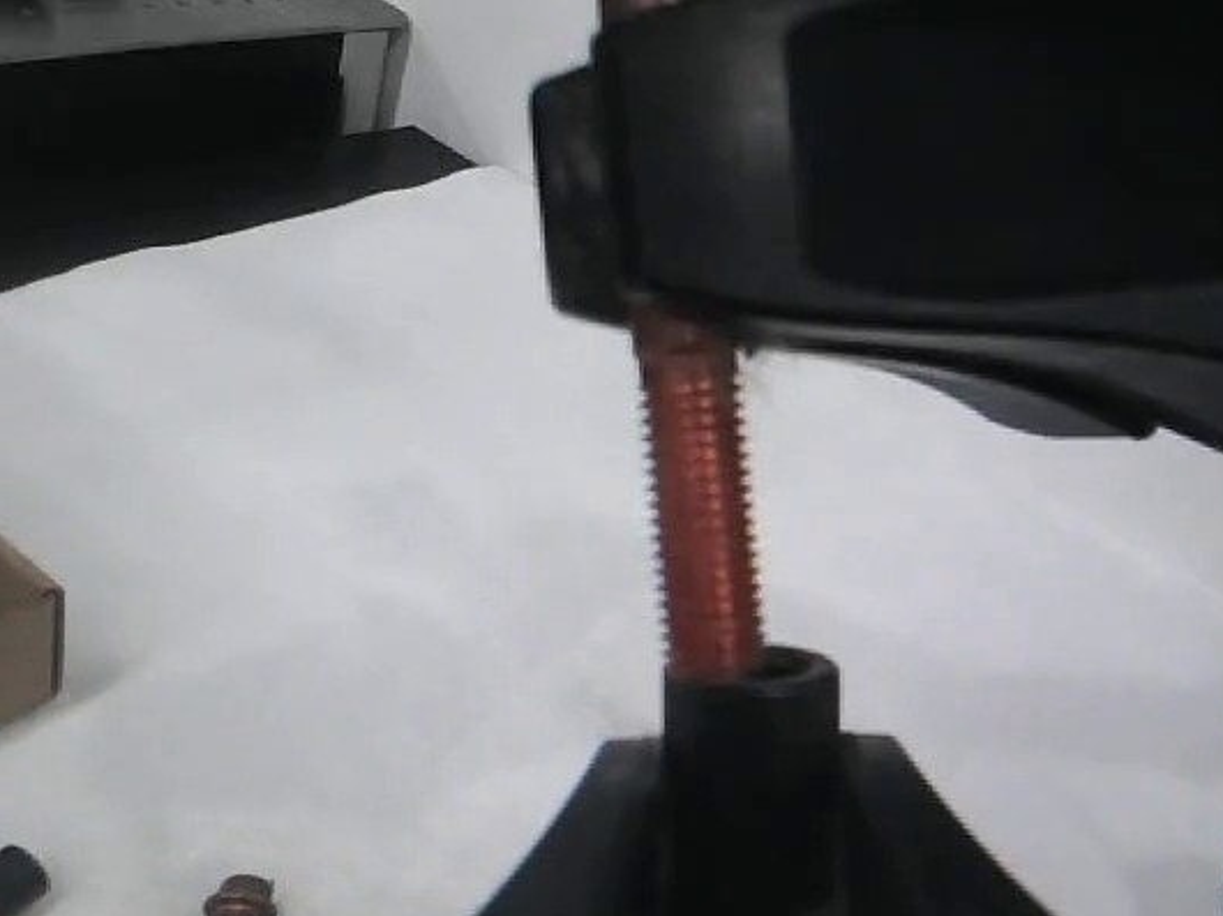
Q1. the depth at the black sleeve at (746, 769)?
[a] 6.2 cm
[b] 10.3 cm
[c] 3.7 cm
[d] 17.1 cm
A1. [b]

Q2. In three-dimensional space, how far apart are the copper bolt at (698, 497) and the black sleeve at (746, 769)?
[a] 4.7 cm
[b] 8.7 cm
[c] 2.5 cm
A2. [c]

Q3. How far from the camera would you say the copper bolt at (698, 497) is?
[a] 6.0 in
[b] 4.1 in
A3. [b]

